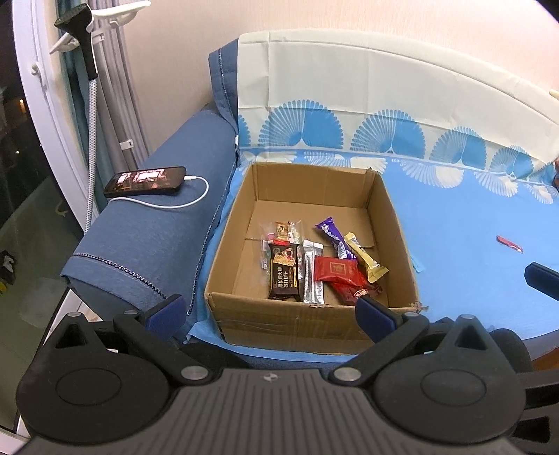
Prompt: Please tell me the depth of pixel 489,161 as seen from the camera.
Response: 0.731 m

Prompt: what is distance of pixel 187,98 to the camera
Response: 0.938 m

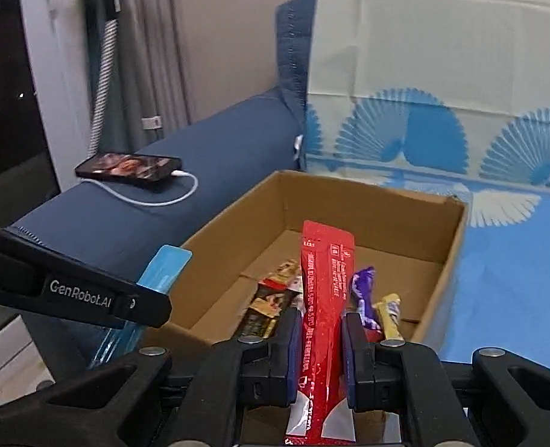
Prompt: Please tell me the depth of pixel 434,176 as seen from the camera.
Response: 0.860 m

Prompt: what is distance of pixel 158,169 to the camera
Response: 0.629 m

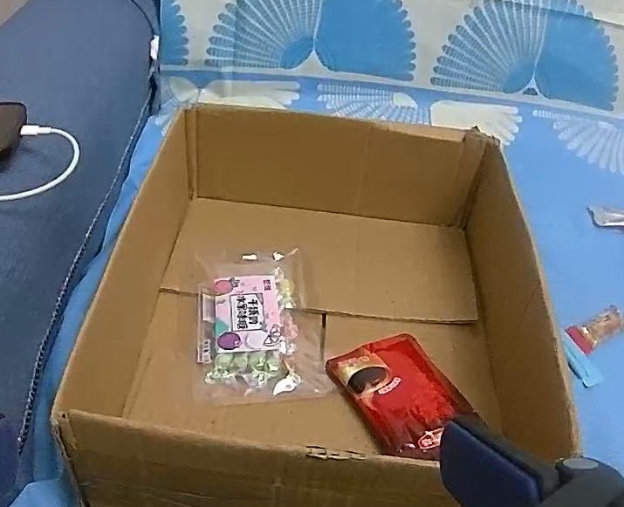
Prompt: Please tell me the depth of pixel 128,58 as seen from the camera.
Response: 0.699 m

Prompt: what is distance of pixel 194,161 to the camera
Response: 0.606 m

